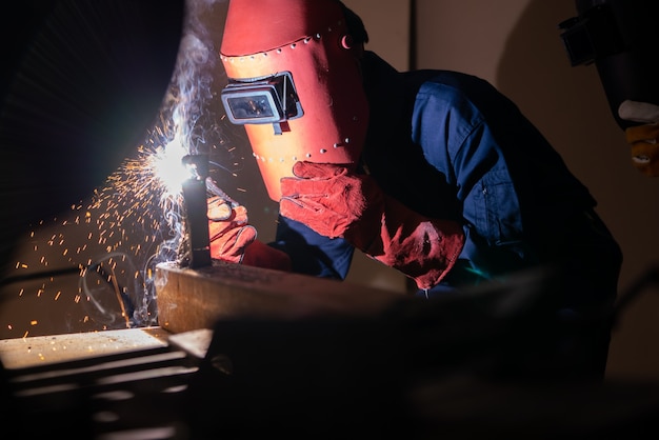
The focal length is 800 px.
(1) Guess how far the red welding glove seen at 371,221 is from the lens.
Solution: about 1.29 metres
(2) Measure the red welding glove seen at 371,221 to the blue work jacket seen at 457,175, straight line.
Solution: about 0.17 metres
